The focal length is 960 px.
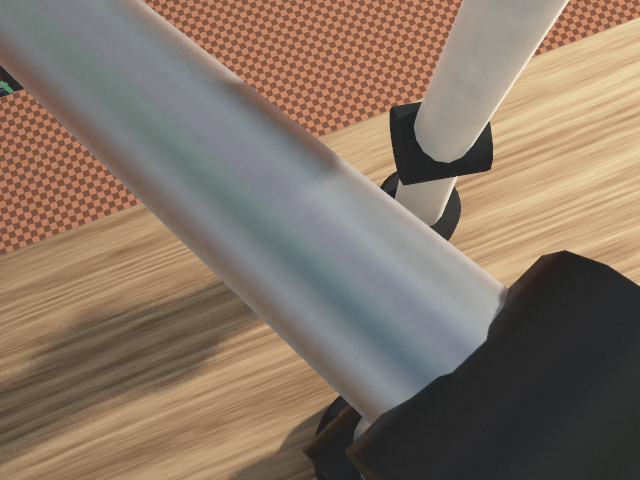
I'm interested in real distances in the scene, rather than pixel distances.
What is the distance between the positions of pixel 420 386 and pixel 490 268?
1.771ft

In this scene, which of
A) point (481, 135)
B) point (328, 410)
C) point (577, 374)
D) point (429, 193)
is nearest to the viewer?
point (577, 374)

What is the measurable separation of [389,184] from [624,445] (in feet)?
1.827

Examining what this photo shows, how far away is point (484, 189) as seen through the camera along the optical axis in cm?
87.4

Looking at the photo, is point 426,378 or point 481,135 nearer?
point 426,378

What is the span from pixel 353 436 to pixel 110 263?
0.302 m

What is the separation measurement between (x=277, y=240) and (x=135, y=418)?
497 millimetres

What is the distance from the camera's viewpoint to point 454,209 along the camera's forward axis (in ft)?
2.731

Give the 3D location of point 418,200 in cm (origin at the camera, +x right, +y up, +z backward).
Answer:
(7.8, 3.1, -75.7)

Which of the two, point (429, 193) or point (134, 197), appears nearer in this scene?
point (429, 193)

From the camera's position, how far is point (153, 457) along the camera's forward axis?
809 mm

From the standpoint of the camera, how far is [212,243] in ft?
1.279

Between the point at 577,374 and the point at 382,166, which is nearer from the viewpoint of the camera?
the point at 577,374

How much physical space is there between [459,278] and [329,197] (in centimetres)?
6.1

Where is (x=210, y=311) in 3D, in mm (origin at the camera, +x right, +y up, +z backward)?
(-97, -63, -843)

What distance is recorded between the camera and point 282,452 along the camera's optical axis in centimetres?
81.0

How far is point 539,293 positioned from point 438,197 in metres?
0.425

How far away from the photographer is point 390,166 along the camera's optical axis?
2.889 ft

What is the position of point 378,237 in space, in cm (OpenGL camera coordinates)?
(2.2, 0.1, -35.6)

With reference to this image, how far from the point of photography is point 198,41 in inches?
77.18

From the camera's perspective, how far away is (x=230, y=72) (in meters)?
0.434

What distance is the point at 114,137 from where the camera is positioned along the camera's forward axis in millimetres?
423

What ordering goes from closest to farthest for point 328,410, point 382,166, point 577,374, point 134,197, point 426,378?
point 577,374
point 426,378
point 328,410
point 382,166
point 134,197
